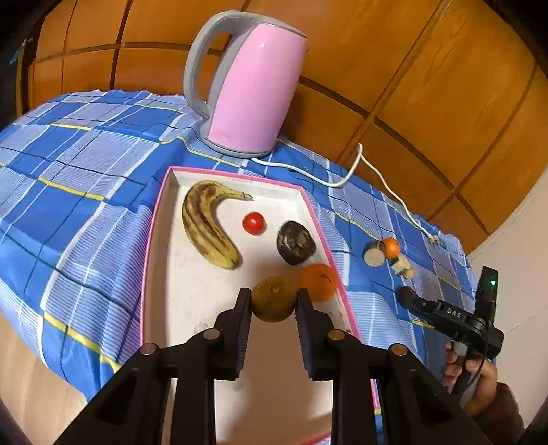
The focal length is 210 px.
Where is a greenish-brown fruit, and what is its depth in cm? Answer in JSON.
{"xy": [273, 298], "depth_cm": 10.6}
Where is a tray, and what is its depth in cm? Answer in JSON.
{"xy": [164, 274], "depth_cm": 17.3}
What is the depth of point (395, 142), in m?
0.428
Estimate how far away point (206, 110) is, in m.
0.272
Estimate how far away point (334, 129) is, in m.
0.445
